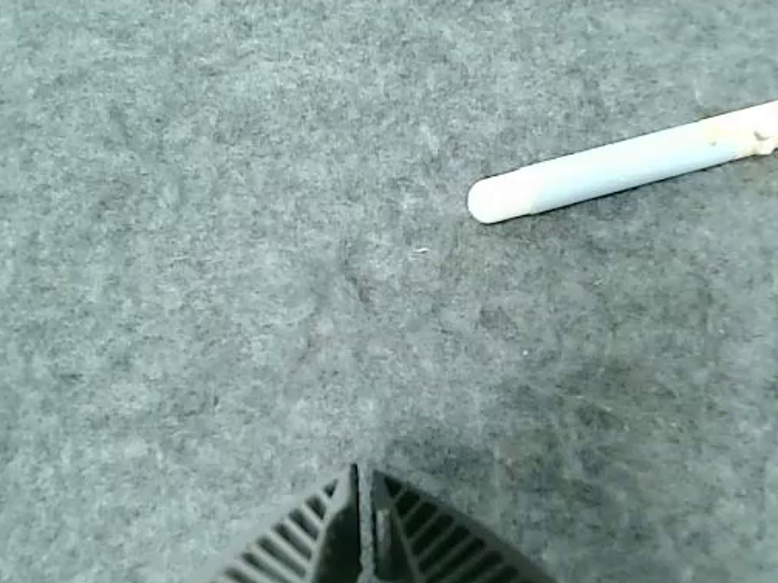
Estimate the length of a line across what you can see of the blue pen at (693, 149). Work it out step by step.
Actual span: about 1.2 cm
Edges: (687, 124), (699, 169)
Span in the image = sqrt((699 - 687)^2 + (169 - 124)^2) = 47 px
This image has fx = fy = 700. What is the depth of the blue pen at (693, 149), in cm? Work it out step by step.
Depth = focal length * actual span / span in the image = 700 * 1.2 / 47 = 17.9 cm
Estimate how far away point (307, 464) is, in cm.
16.1
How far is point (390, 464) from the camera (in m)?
0.16
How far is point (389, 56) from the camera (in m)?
0.20
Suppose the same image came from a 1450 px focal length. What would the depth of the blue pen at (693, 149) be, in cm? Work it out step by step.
Depth = focal length * actual span / span in the image = 1450 * 1.2 / 47 = 37.0 cm
